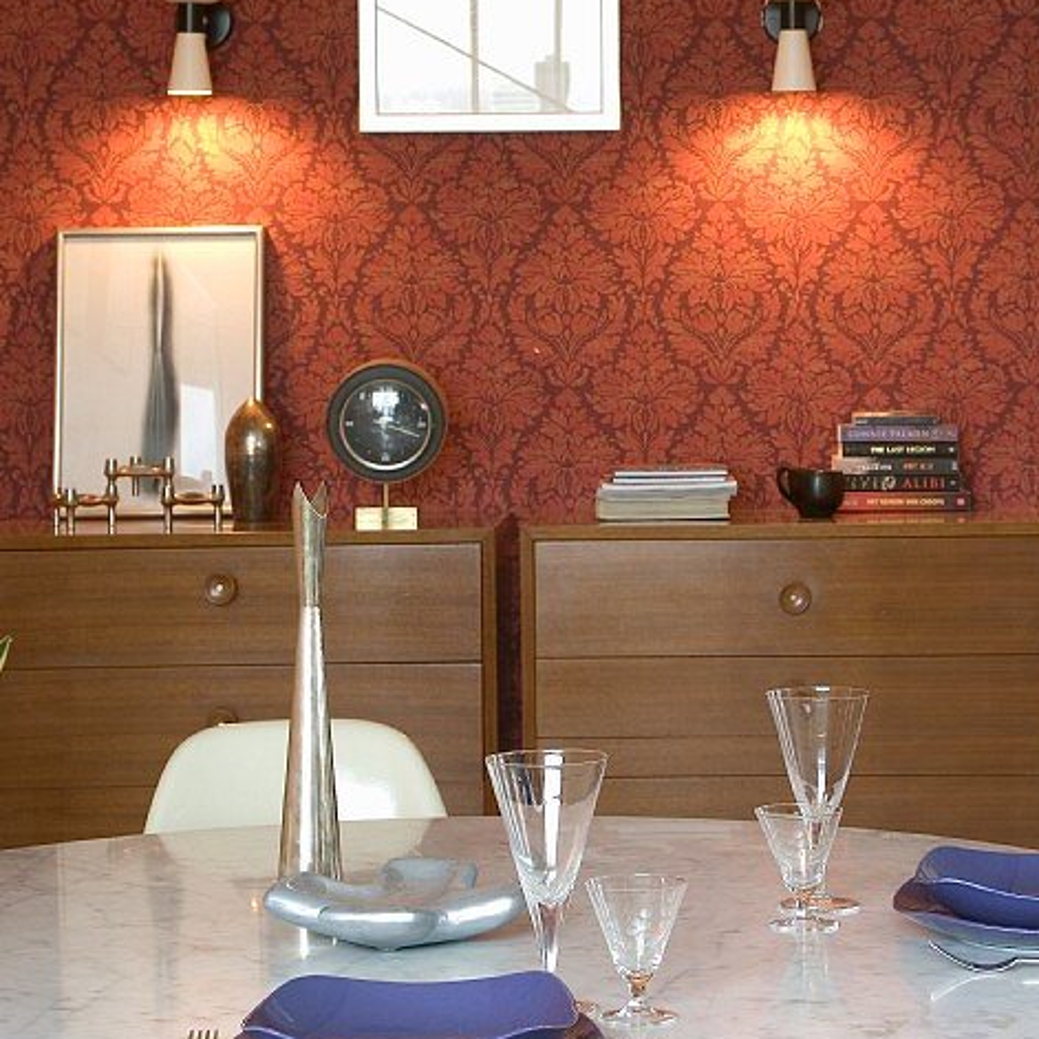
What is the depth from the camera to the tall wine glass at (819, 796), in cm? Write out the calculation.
Edges: (838, 688), (821, 913)
Actual size across the view: about 19.6 cm
Apparent size = sqrt((838 - 821)^2 + (913 - 688)^2) = 226 px
Focal length: about 2450 px
Distance from the camera = focal length * actual size / apparent size = 2450 * 19.6 / 226 = 212.5 cm
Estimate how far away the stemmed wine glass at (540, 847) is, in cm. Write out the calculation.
Edges: (548, 749), (548, 971)
Actual size across the view: about 17.3 cm
Apparent size = 971 - 749 = 222 px
Distance from the camera = focal length * actual size / apparent size = 2450 * 17.3 / 222 = 190.9 cm
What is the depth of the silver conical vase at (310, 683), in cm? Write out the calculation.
Edges: (310, 495), (310, 875)
Actual size across the view: about 34.7 cm
Apparent size = 875 - 495 = 380 px
Distance from the camera = focal length * actual size / apparent size = 2450 * 34.7 / 380 = 223.7 cm
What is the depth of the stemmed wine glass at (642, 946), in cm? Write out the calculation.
Edges: (635, 871), (635, 1038)
Actual size across the view: about 12.3 cm
Apparent size = 1038 - 871 = 167 px
Distance from the camera = focal length * actual size / apparent size = 2450 * 12.3 / 167 = 180.4 cm
